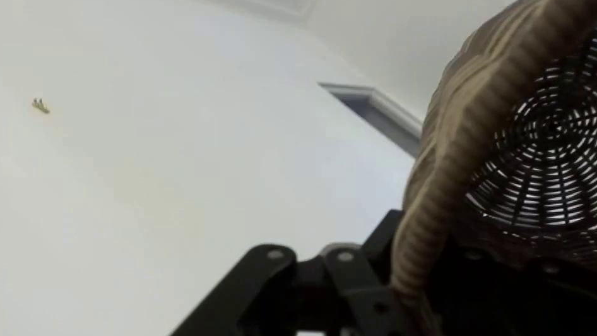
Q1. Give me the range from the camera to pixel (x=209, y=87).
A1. around 1133 millimetres

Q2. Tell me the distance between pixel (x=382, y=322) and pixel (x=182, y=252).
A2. around 565 millimetres

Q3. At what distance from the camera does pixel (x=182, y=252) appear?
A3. around 623 millimetres

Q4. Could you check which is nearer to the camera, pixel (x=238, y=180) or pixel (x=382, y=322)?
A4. pixel (x=382, y=322)

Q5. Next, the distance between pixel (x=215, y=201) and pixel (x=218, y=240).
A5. around 92 millimetres

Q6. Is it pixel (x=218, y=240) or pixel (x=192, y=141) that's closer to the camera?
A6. pixel (x=218, y=240)

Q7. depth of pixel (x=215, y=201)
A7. around 755 millimetres

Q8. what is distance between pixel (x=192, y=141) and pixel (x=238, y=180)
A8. around 121 millimetres

